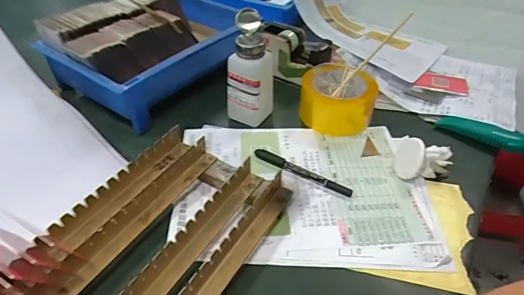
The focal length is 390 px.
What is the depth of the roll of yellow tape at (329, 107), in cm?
58.2
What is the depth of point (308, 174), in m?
0.49
